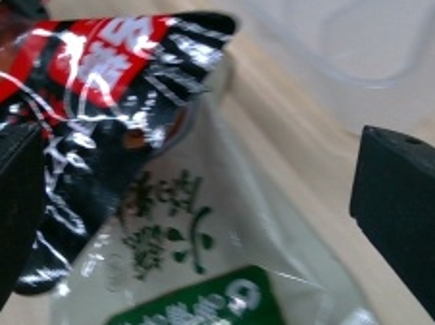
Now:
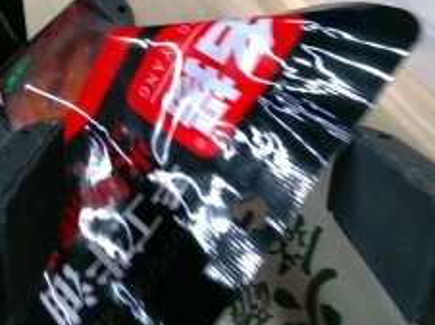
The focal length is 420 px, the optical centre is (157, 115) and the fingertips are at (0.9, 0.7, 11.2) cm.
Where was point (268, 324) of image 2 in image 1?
[161, 255]
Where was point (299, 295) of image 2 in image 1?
[184, 230]
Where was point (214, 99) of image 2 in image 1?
[112, 69]
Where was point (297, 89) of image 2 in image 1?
[166, 61]
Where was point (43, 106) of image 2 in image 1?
out of view
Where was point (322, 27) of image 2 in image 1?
[180, 23]
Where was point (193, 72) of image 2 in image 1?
[96, 51]
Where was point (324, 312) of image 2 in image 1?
[202, 239]
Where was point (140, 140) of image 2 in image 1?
[58, 100]
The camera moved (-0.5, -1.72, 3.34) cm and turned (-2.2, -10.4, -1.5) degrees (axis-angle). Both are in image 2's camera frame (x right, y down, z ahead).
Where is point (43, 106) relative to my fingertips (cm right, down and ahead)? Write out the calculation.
Same point in image 1: out of view, so can't triangulate
Depth by eye ≈ 11.8 cm
Right of the camera = (x - centre x) × depth / focal length = (43 - 157) × 11.8 / 420 = -3.2 cm
Down from the camera = (y - centre y) × depth / focal length = (106 - 115) × 11.8 / 420 = -0.3 cm
From the fingertips = (right, down, depth) - fingertips = (-3.2, -0.3, 11.8) - (0.9, 0.7, 11.2) = (-4.1, -1.0, 0.6) cm
Between the fingers? maybe
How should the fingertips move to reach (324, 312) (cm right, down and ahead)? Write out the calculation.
Same point in image 1: (202, 239)
Lens distortion: small
Without the rotation = (202, 239) rotated by (2.2, 10.4, 1.5) degrees = (277, 228)
Parallax in y = 228 - 312 = -84 px
Pixels from centre = 228 - 115 = 113 px
Depth = (focal length × move down - pixels from centre × move ahead) / parallax = (420 × (-1.72) - 113 × 3.34) / (-84) = (-722.4 - 377.42) / (-84) = -1099.82 / (-84) = 13.1 cm
Right of the camera = (x - centre x) × depth / focal length = (324 - 157) × 13.1 / 420 = 5.2 cm
Down from the camera = (y - centre y) × depth / focal length = (312 - 115) × 13.1 / 420 = 6.1 cm
From the fingertips = (right, down, depth) - fingertips = (5.2, 6.1, 13.1) - (0.9, 0.7, 11.2) = (4.3, 5.4, 1.9) cm
Between the fingers? no
